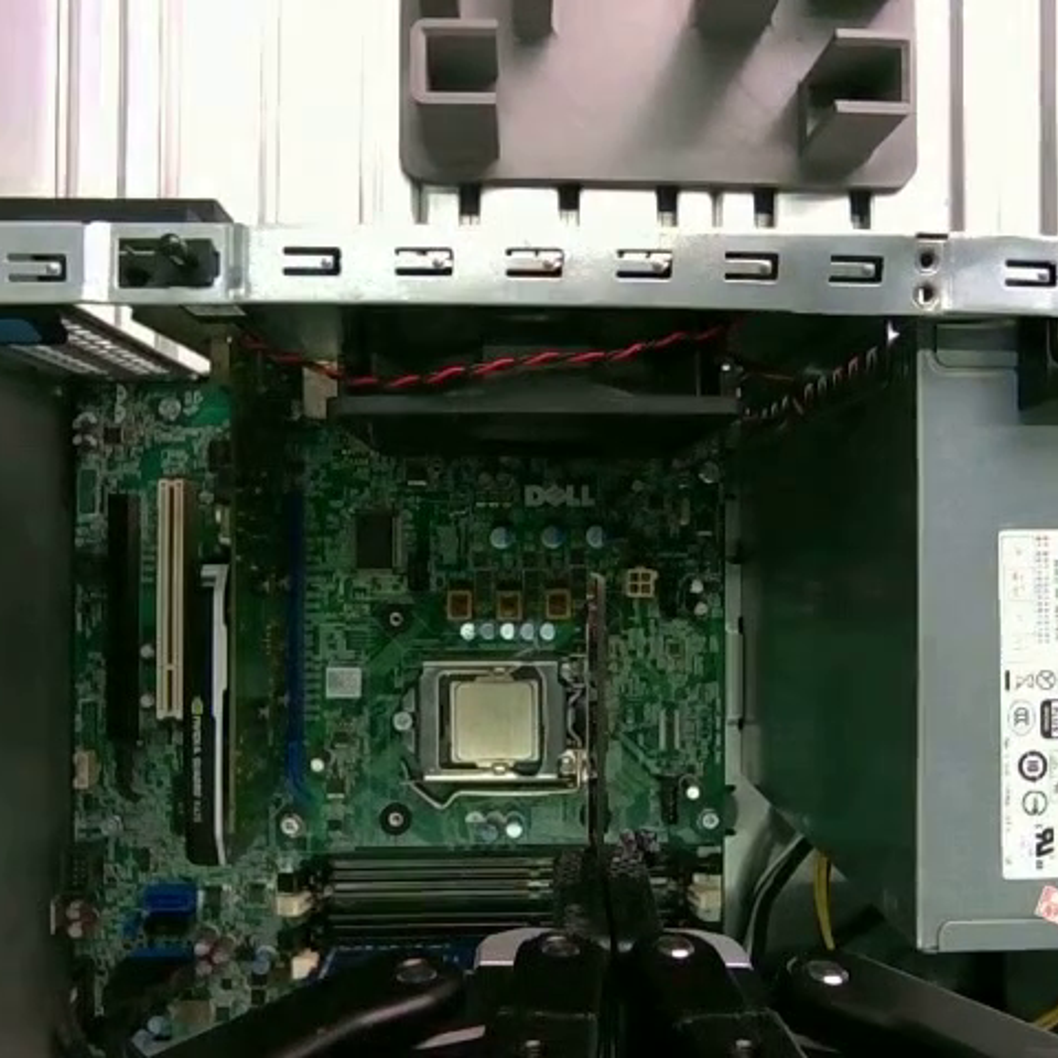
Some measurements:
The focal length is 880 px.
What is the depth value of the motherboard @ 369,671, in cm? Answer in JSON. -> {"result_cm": 32.8}
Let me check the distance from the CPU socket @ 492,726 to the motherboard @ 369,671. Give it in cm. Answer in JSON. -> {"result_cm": 5.1}
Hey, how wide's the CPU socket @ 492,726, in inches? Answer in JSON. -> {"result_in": 2.2}
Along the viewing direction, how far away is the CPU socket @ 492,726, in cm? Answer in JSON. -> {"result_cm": 32.4}
